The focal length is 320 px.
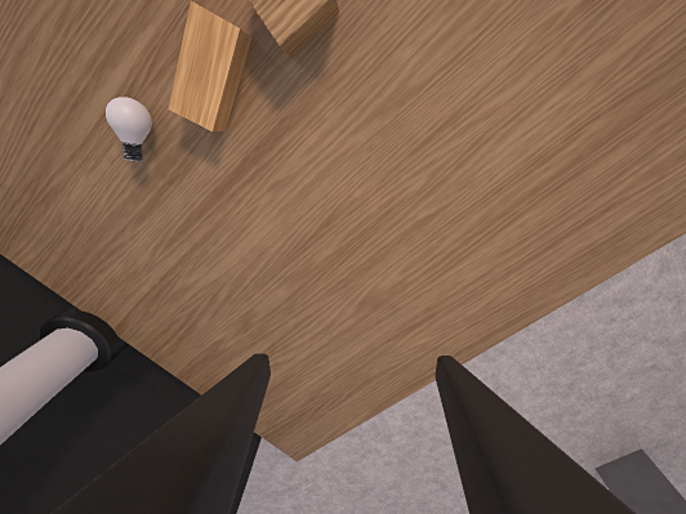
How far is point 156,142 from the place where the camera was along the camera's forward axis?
34.6 cm

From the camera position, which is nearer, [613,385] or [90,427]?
[90,427]

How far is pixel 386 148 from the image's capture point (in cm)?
33.1

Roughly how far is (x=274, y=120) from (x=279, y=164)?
4.2 cm

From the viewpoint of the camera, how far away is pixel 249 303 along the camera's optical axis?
1.356ft

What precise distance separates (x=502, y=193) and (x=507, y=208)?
1.8 cm

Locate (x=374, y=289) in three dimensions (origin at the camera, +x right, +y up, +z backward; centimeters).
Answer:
(4.1, -4.2, -39.3)

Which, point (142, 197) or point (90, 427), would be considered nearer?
point (142, 197)

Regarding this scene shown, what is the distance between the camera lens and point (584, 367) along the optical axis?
1.47m

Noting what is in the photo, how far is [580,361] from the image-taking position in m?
1.45

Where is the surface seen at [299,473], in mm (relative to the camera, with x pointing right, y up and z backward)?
(-261, -1340, -1894)

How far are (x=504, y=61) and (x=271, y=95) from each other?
0.22 m

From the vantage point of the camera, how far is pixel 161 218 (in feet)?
1.24

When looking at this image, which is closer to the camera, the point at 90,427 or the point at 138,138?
the point at 138,138

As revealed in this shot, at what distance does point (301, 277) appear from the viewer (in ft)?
1.29

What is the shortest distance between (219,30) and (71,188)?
0.805 feet

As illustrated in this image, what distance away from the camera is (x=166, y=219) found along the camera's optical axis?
0.38 metres

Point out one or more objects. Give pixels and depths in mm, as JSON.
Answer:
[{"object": "block", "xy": [208, 68], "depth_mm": 289}, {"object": "bulb", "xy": [129, 125], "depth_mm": 310}]
